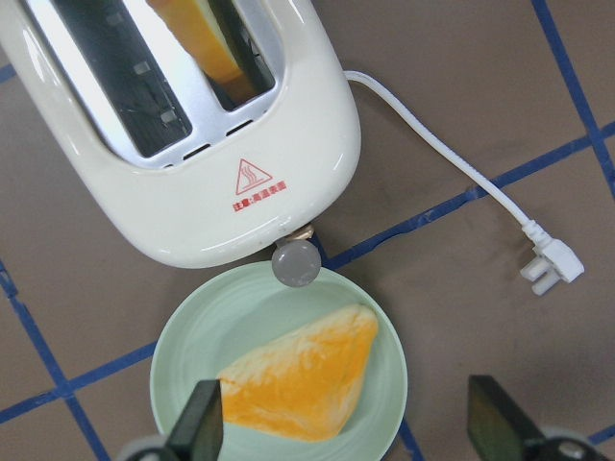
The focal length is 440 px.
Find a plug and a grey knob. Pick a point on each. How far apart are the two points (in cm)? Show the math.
Plug: pixel (550, 270), depth ≈ 35.1 cm
Grey knob: pixel (295, 262), depth ≈ 21.8 cm
Gap in the image plane ≈ 19.7 cm
Depth gap = 35.1 − 21.8 = 13.3 cm
Distance = √(gap in the image plane² + depth gap²) = √(19.7² + 13.3²) = 23.8 cm
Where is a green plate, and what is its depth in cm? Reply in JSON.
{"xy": [184, 336], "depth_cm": 35.1}
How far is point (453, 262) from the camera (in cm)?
36.0
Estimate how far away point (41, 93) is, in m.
0.19
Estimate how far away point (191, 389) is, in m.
0.36
